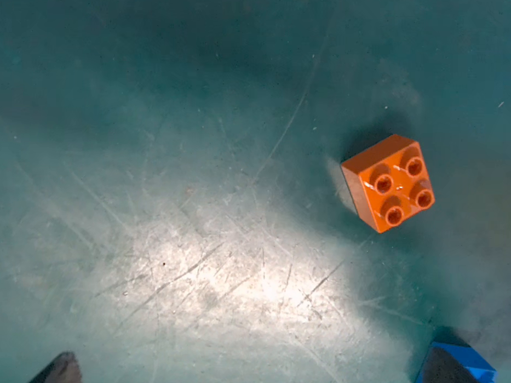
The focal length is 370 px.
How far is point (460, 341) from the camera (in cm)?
22.2
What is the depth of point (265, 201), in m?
0.178
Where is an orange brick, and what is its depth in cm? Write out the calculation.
Pixel: (386, 176)
Endpoints: (354, 202), (425, 163)
Span in pixels = sqrt((425 - 354)^2 + (202 - 163)^2) = 81 px
Physical span ≈ 3.5 cm
Distance from the camera = focal length * physical span / span in pixels = 370 * 3.5 / 81 = 16.0 cm
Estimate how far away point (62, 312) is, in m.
0.170
